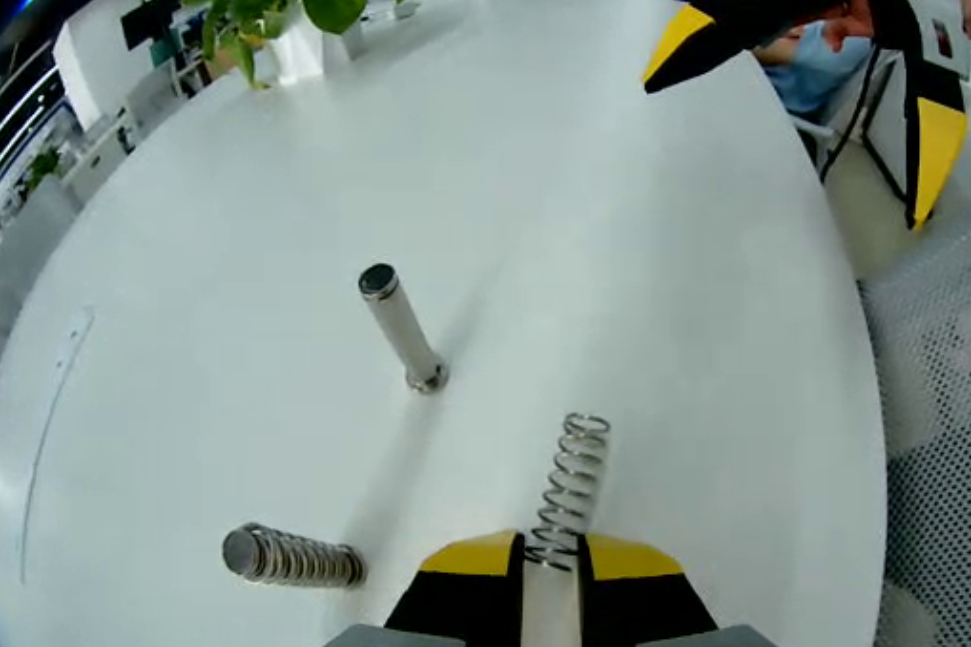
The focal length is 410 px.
From the camera, how far is the spring at (x=565, y=516) in m? Tell me briefly.
Answer:
0.123 m or so.
how wide would u say the spring at (x=565, y=516) is
In m, please. Tell me briefly.
Answer:
Looks like 0.016 m.
